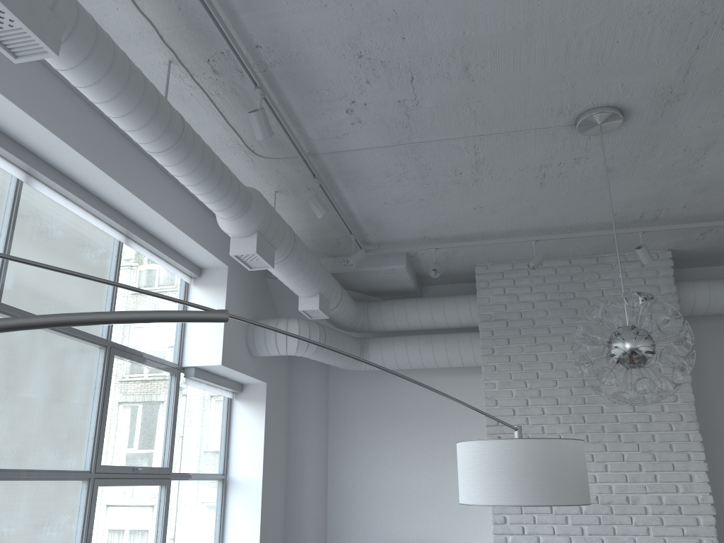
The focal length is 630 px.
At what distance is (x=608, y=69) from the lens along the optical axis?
3033 mm

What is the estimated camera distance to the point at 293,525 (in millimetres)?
5676

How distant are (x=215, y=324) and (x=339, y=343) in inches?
46.0

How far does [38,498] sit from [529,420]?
1863 cm

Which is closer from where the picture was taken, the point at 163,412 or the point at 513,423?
the point at 513,423

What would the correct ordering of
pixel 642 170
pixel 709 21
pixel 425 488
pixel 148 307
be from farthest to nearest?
1. pixel 148 307
2. pixel 425 488
3. pixel 642 170
4. pixel 709 21

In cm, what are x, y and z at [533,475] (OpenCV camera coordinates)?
(53, 63, 194)

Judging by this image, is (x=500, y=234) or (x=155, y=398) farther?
(x=155, y=398)

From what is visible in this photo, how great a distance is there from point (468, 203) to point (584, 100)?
1339 millimetres

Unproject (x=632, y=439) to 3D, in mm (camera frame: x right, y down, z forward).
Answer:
(2156, 1338, 4998)

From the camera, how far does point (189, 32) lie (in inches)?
109

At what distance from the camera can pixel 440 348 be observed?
18.6ft

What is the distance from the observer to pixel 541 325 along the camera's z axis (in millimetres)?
5435

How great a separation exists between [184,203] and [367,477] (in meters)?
3.20

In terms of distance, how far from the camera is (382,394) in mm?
6146

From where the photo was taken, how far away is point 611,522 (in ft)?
15.9

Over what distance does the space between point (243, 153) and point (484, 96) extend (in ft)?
4.84

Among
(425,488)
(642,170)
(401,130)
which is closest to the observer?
(401,130)

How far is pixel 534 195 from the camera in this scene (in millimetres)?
4372

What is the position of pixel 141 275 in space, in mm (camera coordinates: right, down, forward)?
(-12718, 225, 36206)

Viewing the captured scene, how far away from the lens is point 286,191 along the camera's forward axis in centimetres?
429

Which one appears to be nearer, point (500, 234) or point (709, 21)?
point (709, 21)

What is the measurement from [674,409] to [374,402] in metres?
2.64
